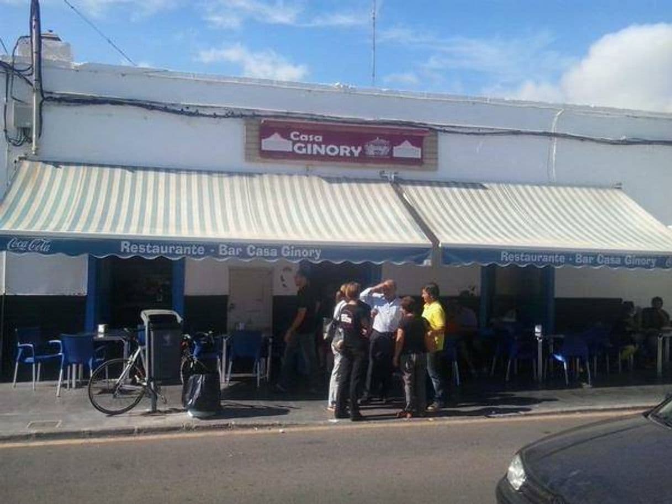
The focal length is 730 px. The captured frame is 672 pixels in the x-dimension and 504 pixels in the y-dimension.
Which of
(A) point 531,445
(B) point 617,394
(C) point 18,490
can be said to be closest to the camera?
(A) point 531,445

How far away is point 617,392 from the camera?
1096 cm

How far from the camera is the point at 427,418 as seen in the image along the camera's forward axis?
29.5 feet

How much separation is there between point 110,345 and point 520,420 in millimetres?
6498

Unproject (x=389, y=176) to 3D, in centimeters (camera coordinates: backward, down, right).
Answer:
(-1285, -134, 95)

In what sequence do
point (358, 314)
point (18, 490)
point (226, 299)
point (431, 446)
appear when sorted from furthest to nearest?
point (226, 299)
point (358, 314)
point (431, 446)
point (18, 490)

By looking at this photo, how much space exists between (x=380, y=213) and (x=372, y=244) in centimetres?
140

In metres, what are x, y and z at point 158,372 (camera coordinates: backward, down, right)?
(-9.00, 1.49, -2.21)

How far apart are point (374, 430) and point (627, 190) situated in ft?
28.4

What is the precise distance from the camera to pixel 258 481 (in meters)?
6.17

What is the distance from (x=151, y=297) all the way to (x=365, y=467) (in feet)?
23.0

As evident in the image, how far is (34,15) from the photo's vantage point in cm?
1136

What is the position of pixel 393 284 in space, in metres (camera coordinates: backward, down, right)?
(-9.48, 0.43, 0.76)

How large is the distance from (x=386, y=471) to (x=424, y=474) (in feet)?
1.16

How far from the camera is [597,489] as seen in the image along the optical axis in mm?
3498

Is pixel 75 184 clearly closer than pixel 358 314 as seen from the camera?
No

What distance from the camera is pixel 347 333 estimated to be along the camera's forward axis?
8797 millimetres

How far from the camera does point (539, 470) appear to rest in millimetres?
3929

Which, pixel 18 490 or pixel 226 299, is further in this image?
pixel 226 299

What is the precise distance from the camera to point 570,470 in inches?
149

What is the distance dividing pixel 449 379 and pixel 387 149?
4498mm

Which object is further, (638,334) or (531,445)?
(638,334)

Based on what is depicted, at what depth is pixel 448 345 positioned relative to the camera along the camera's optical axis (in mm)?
10617
